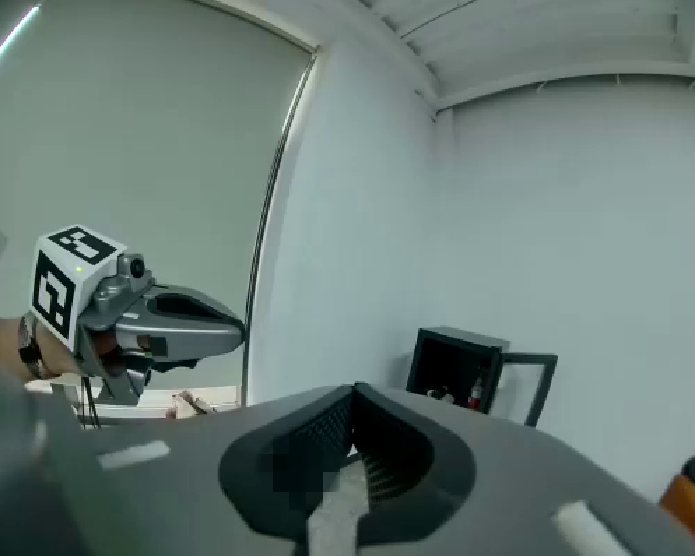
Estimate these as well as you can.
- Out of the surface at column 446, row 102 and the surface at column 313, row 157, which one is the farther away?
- The surface at column 446, row 102.
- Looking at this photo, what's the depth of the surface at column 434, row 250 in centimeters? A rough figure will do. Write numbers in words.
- One hundred forty centimetres.
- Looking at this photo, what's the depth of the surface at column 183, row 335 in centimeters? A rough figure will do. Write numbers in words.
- Thirteen centimetres.
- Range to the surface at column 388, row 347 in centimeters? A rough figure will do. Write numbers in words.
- One hundred twenty-four centimetres.
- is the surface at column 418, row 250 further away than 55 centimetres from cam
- Yes.
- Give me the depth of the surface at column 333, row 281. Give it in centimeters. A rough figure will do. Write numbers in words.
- Ninety-six centimetres.
